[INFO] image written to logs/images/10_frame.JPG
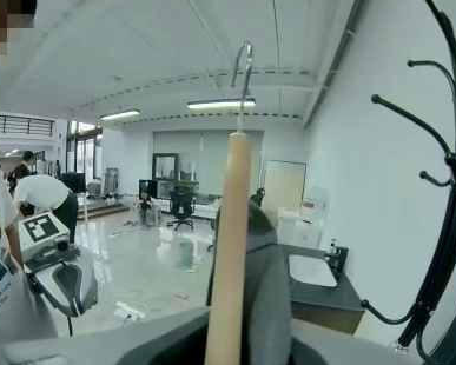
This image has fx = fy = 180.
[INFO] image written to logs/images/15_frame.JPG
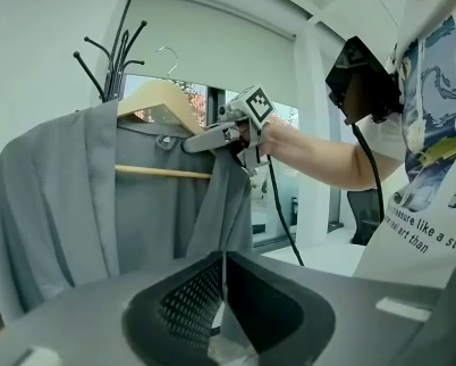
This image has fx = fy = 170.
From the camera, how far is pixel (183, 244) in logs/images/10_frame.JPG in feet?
approximately 7.7 ft

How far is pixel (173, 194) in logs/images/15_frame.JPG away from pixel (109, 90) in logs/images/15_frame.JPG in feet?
approximately 1.8 ft

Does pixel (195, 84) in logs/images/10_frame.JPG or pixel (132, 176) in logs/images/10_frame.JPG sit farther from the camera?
pixel (132, 176) in logs/images/10_frame.JPG

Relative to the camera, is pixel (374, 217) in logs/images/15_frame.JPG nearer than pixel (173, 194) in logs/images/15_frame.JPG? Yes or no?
no

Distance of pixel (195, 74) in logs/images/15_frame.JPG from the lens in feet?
approximately 3.3 ft

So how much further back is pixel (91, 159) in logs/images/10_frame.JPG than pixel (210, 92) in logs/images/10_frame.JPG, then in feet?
approximately 5.9 ft

